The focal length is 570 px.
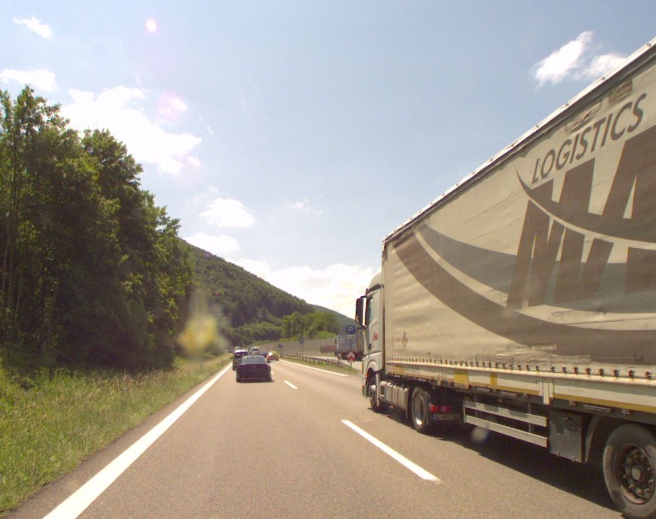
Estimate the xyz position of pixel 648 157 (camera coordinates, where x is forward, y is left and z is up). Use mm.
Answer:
(5458, -2548, 769)

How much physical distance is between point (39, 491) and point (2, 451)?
5.03 ft

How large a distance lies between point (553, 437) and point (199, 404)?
38.9ft

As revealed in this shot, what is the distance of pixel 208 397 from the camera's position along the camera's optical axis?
19342 millimetres

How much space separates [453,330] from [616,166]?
13.3 ft

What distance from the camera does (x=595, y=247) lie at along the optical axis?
19.7 ft

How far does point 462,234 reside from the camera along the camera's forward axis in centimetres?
916

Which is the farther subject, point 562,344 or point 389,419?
point 389,419

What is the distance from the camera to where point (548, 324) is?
6.71 metres

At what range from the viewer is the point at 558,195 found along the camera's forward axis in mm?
6700

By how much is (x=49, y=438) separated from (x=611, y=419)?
6576 mm

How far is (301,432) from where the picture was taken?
34.7 feet

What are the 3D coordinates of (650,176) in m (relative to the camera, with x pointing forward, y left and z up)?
(5.35, -2.53, 0.60)

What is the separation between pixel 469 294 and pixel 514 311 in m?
1.37

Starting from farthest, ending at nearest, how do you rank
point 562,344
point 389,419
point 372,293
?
point 372,293
point 389,419
point 562,344

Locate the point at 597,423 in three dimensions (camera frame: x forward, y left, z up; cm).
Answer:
(589, -253, -159)

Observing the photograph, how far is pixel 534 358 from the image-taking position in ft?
22.8

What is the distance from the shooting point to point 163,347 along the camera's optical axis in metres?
40.7

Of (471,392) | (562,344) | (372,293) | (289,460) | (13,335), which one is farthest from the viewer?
(13,335)

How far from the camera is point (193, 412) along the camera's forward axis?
47.3 feet

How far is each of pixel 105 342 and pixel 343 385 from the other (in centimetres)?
1078

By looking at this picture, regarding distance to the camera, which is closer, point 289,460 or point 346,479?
point 346,479

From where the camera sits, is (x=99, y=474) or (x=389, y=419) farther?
(x=389, y=419)
